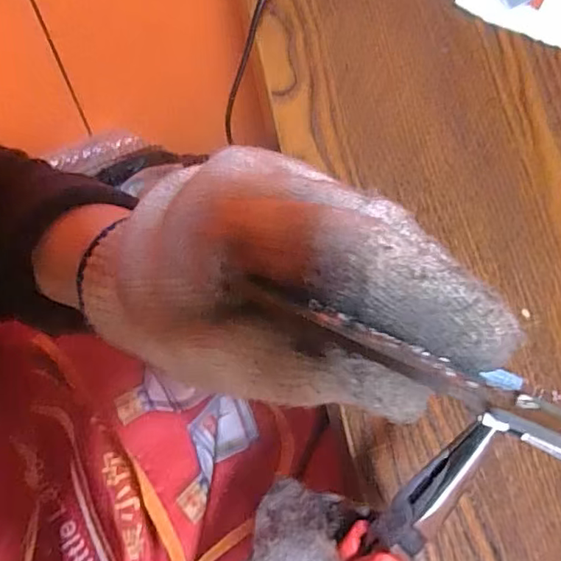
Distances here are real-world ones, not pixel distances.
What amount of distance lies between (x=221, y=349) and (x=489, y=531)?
0.605 ft

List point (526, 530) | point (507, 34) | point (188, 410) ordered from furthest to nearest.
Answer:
point (188, 410), point (507, 34), point (526, 530)

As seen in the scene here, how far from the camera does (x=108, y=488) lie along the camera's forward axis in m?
0.367

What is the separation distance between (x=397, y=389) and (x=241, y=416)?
1.115ft

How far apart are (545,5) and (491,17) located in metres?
0.041

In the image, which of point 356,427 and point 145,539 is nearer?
point 356,427

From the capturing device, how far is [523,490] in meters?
0.257

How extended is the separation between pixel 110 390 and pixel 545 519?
11.58 inches

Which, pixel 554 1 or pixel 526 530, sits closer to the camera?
pixel 526 530

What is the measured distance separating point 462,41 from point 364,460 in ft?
0.916

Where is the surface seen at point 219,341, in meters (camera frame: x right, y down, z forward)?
(-0.015, 0.015, 0.141)

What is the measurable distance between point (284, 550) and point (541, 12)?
14.75 inches

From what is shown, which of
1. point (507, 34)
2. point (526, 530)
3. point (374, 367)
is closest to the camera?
point (374, 367)

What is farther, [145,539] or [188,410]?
[188,410]

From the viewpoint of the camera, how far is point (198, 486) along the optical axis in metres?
0.382

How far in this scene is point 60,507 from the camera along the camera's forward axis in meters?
0.330

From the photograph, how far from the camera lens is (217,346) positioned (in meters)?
0.141

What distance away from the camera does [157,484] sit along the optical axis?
0.382m

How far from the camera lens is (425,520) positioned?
180 millimetres

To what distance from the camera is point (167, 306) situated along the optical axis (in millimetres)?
152

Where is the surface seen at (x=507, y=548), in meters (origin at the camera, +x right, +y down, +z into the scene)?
(0.104, 0.122, 0.250)

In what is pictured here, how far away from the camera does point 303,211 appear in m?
0.133

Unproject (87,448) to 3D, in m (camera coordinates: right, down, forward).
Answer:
(-0.123, 0.107, 0.364)
